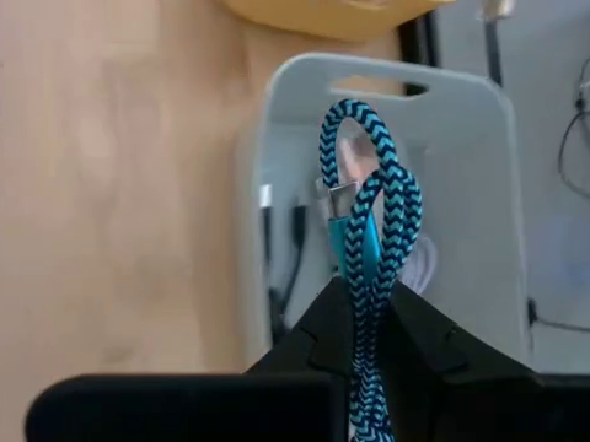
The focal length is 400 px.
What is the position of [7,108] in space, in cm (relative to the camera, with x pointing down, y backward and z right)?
(-5.2, -19.0, -13.1)

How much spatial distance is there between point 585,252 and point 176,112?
6.461 ft

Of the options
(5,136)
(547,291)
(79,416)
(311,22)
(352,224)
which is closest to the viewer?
(79,416)

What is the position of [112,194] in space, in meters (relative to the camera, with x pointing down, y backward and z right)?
(-0.013, -0.205, -0.091)

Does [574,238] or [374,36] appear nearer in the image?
[374,36]

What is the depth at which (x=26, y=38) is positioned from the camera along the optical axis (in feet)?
0.638

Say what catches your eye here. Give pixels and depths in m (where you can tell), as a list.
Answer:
- teal-and-black braided cable (368, 184)
- plug (366, 276): 0.093 m
- white bin (484, 209): 0.219 m

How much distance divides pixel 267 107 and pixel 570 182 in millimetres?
1924

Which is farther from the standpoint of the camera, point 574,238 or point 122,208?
point 574,238

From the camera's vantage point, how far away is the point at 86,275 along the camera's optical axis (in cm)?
19.9

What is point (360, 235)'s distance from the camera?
0.305 ft

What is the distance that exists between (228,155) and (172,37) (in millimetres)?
69

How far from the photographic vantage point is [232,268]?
226 millimetres

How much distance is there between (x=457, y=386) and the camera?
50 millimetres

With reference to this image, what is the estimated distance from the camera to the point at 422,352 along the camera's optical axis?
0.206 ft

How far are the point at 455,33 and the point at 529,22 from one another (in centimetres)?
172.5

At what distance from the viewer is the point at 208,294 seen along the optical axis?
0.723ft

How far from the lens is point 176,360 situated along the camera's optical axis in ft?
0.697
